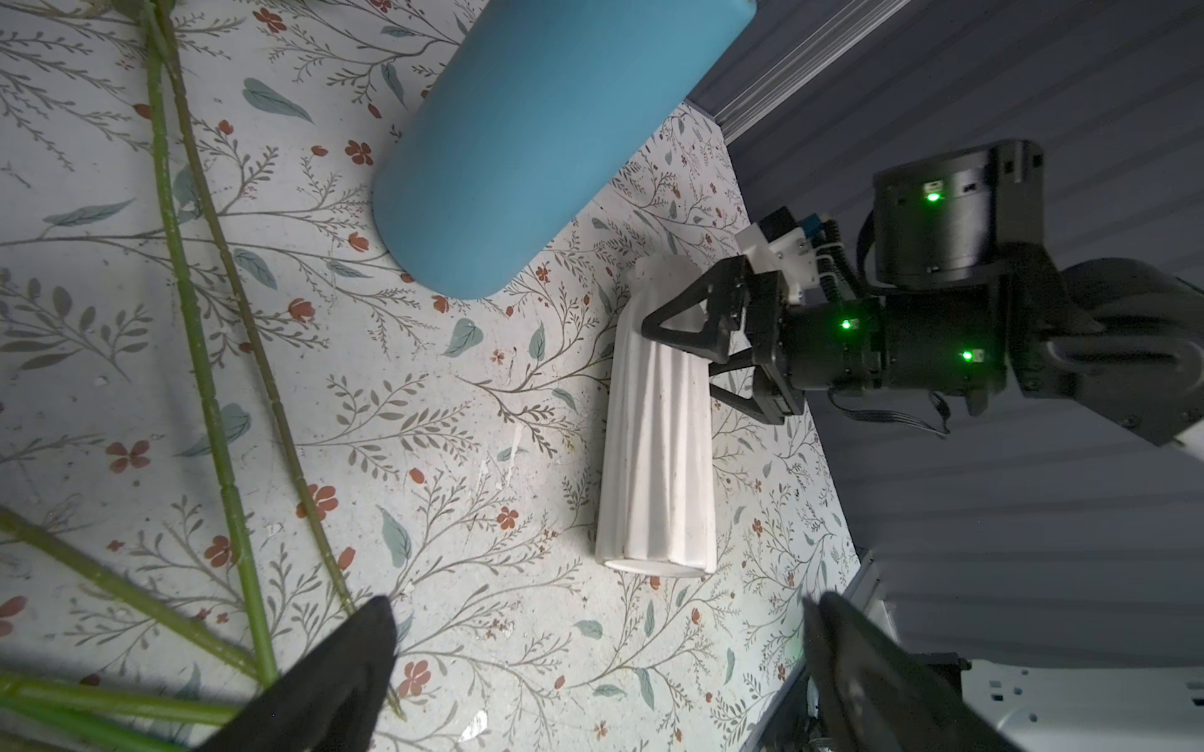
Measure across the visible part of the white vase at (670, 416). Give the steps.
Real span ~ 7.8 cm
Edges: (607, 416), (710, 416)
Apparent span = 710 - 607 = 103 px
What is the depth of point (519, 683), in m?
0.247
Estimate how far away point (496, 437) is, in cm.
28.0
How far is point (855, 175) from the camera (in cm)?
65.0
